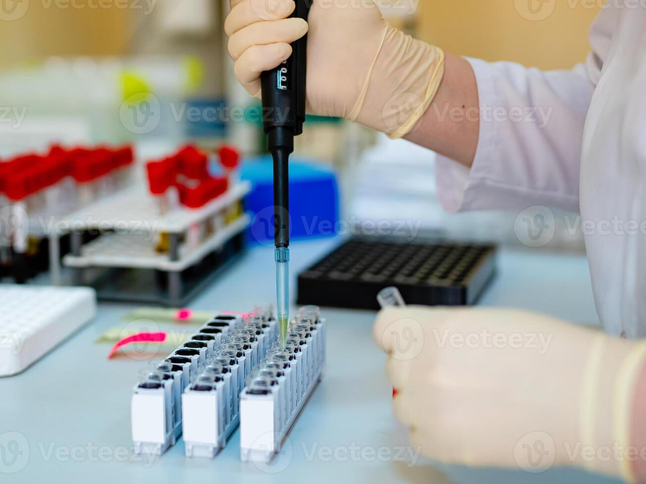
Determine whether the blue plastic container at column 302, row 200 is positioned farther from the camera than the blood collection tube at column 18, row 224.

yes

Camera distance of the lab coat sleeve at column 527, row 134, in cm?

90.9 cm

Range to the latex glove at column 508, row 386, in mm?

684 mm

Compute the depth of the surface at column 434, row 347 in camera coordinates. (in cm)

70.7 cm

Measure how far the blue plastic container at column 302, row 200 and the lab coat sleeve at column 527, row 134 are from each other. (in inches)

13.7 in

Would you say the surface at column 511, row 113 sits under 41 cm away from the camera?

no

